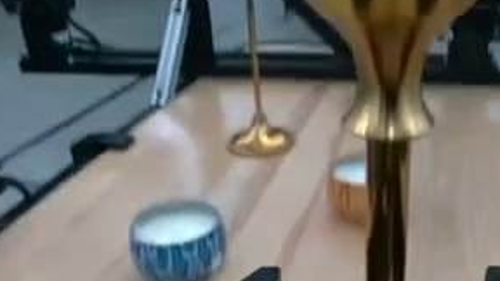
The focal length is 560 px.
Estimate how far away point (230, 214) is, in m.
0.444
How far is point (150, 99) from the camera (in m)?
0.698
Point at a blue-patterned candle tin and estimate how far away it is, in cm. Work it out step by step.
Pixel: (177, 231)
Endpoints: (131, 244), (224, 244)
Span in the image = 224 - 131 = 93 px
Real span ≈ 5.9 cm
Depth = focal length * real span / span in the image = 560 * 5.9 / 93 = 35.5 cm
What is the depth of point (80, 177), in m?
0.507
